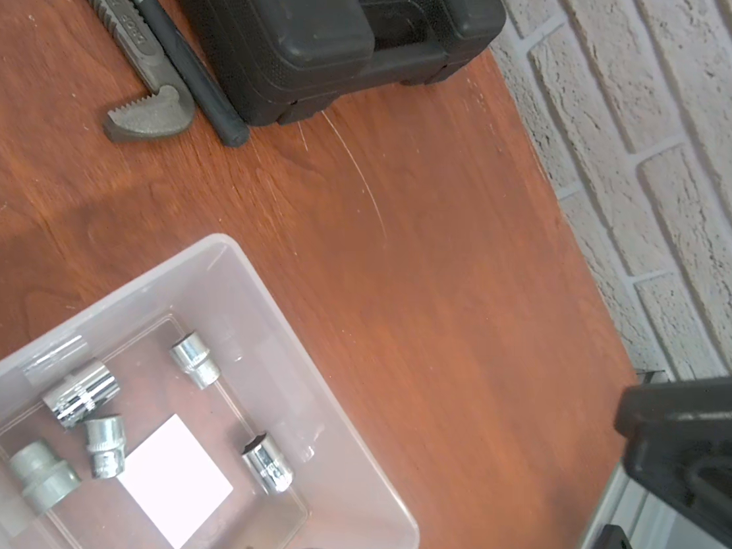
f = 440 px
**Question:** Should I advise someone starting from the small metal socket at pixel [190, 351] to search to the right in the image for the chrome socket at pixel [45, 475]?
(A) yes
(B) no
**Answer:** B

**Question:** Should a rope on the shiny steel socket at pixel [89, 387] be pulled leftwards to centre it in the frame?
(A) yes
(B) no
**Answer:** B

**Question:** Would nudging the small metal socket at pixel [190, 351] leftward in the camera's view give it more room from the chrome socket at pixel [45, 475]?
(A) yes
(B) no
**Answer:** B

**Question:** In photo terms, if a rope tied to the shiny steel socket at pixel [89, 387] is pulled leftwards, does the shiny steel socket at pixel [89, 387] move away from the centre or toward the centre?
(A) toward the centre
(B) away from the centre
**Answer:** B

